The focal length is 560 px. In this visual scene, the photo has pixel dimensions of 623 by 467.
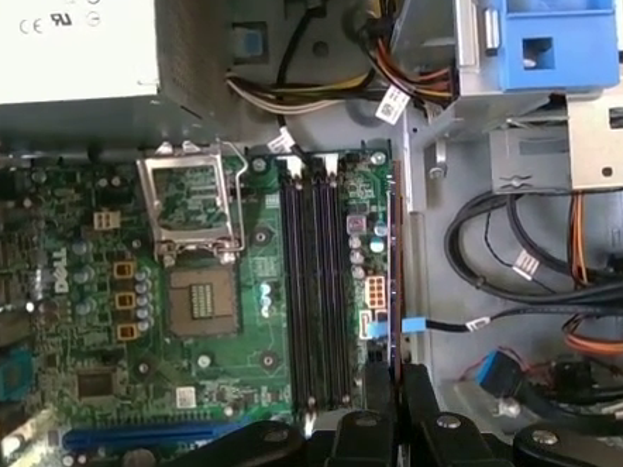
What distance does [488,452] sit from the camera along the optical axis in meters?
0.102

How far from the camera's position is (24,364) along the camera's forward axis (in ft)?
1.149

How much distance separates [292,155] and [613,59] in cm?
19.6

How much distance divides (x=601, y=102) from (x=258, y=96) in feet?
0.652

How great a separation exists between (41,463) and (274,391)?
148mm

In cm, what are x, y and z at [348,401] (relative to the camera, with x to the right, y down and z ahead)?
(2.3, 10.1, 34.0)

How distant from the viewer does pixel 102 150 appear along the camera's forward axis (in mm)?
349

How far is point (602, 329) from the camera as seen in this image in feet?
1.140

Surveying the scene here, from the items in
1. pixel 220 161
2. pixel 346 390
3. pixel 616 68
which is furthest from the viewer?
pixel 346 390

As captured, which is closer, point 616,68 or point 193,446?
point 616,68

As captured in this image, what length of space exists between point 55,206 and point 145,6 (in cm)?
19.0

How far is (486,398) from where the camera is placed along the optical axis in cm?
31.2

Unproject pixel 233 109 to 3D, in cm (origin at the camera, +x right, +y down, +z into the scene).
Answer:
(-4.6, -7.4, 33.2)

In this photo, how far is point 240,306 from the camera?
1.134 feet

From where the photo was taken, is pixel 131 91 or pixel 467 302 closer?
pixel 131 91

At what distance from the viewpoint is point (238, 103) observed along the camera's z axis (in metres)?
0.346

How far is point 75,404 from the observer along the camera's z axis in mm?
355

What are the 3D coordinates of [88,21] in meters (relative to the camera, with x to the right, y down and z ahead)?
(-0.078, -0.074, 0.198)

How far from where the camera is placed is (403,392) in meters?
0.144

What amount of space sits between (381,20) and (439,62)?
0.060 m

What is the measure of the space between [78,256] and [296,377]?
0.151 m

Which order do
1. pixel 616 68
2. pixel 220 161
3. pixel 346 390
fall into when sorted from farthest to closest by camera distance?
pixel 346 390
pixel 220 161
pixel 616 68

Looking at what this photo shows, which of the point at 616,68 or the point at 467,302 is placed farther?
the point at 467,302
